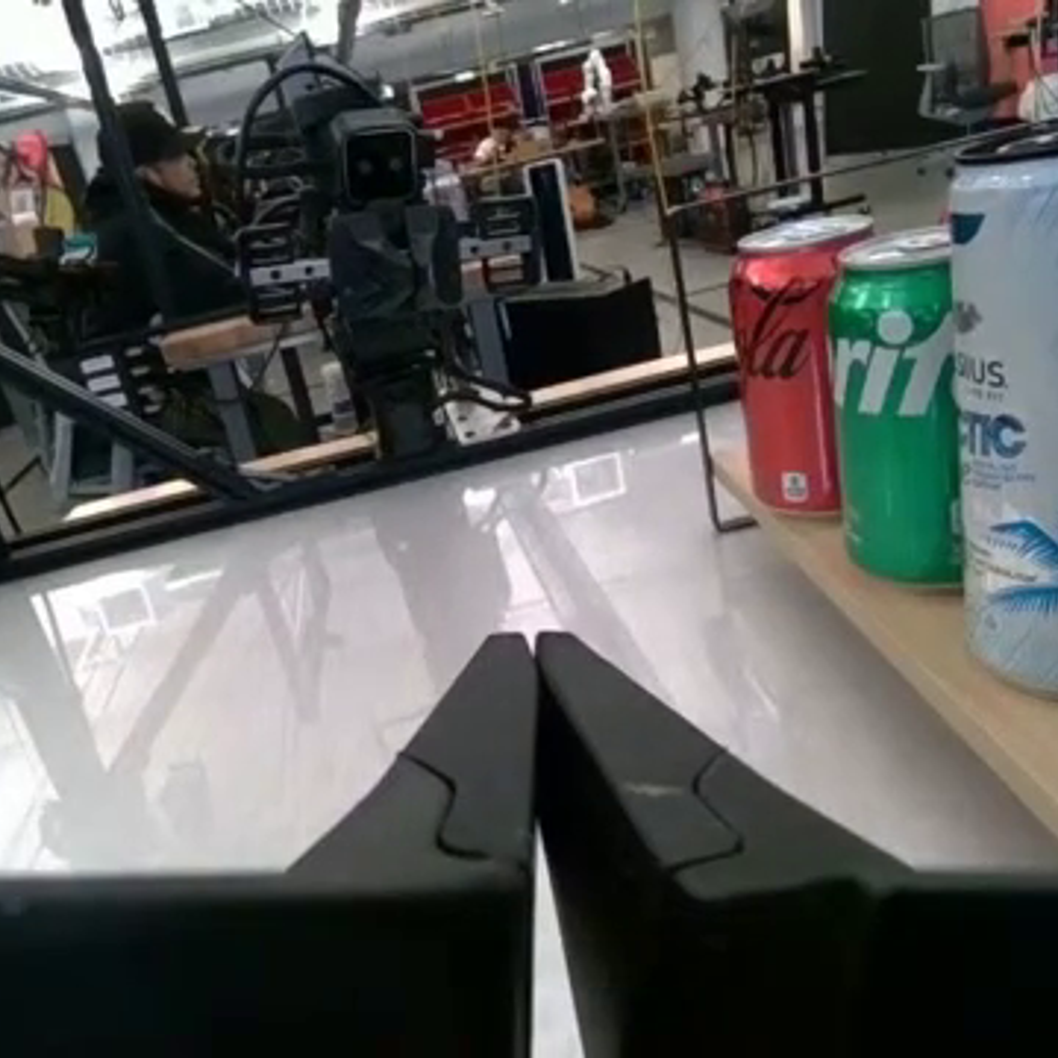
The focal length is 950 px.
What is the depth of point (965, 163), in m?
0.247
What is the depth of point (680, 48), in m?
4.854
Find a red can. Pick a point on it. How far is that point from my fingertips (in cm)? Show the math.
Where the fingertips would meet: pixel (533, 684), depth ≈ 10.9 cm
Red can: pixel (783, 277), depth ≈ 38.7 cm
Forward = object depth - fingertip depth = 38.7 - 10.9 = 27.8 cm
Right of the fingertips ≈ 12.9 cm
Down from the fingertips ≈ -11.9 cm
Total distance = √(forward² + right² + down²) = √(27.8² + 12.9² + (-11.9)²) = 32.9 cm
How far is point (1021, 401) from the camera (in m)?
0.245
